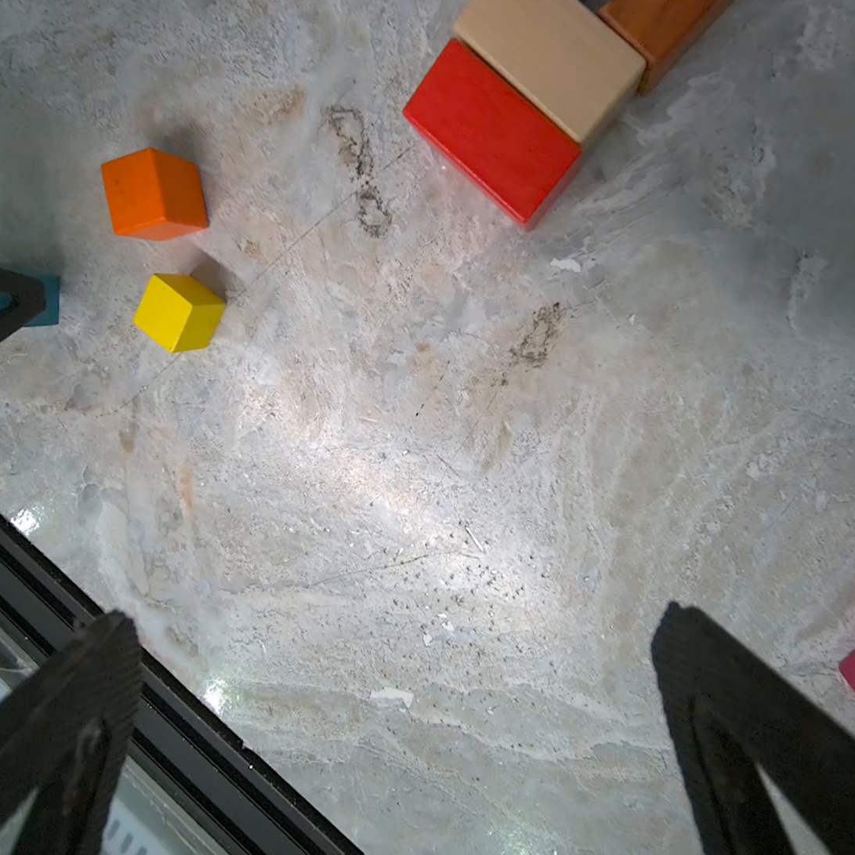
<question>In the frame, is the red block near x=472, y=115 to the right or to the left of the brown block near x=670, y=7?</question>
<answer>left</answer>
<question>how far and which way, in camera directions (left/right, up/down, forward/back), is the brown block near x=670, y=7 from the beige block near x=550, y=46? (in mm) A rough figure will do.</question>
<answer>right 36 mm, up 7 mm and back 8 mm</answer>
